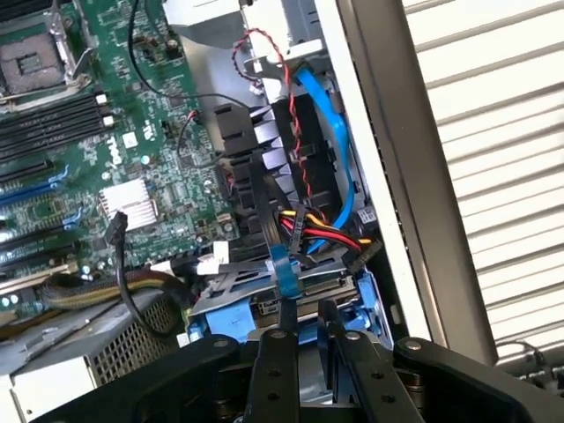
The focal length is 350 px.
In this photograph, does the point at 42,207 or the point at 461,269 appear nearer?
the point at 461,269

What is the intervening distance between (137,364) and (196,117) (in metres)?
0.213

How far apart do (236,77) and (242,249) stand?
171 millimetres

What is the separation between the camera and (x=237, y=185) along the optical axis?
0.876 feet

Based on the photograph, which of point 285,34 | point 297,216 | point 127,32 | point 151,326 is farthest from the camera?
point 127,32

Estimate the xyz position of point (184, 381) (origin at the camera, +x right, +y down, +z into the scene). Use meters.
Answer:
(-0.025, 0.042, 0.088)

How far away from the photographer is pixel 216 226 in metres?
0.343

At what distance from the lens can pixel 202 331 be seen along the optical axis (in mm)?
209

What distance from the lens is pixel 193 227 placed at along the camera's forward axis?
0.343 metres

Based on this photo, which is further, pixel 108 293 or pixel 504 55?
pixel 504 55

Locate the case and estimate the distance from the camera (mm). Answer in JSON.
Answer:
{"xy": [388, 176], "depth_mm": 187}

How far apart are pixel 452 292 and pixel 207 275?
19.4cm

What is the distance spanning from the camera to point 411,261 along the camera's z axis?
19.1 cm

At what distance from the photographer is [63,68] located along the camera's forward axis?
0.328 m

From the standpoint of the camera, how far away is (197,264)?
290mm

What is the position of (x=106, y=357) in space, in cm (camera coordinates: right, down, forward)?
(-11.0, 8.9, 21.4)

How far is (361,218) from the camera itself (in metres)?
0.222

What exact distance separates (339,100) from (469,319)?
0.143 m
